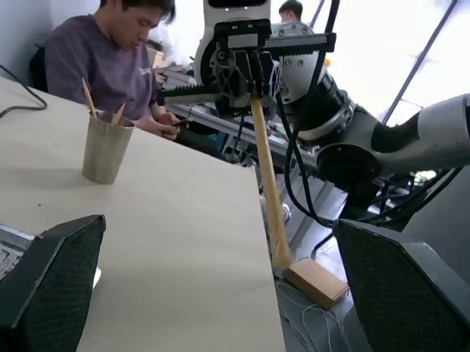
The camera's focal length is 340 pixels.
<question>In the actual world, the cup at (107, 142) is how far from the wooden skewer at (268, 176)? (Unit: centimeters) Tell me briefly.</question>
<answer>Taking depth into account, the cup at (107, 142) and the wooden skewer at (268, 176) are 30.7cm apart.</answer>
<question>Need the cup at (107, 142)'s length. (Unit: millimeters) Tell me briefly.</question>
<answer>Measured end to end, the cup at (107, 142) is approximately 97mm.</answer>
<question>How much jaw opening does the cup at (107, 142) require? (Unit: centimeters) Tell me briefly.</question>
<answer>The span of the cup at (107, 142) from edge to edge is 5.1cm.</answer>
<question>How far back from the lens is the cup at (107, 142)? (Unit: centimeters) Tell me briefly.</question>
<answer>In this image, the depth of the cup at (107, 142) is roughly 44.0cm.</answer>
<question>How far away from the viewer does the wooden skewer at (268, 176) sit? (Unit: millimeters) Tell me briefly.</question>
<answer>The distance between the lens and the wooden skewer at (268, 176) is 182mm.</answer>
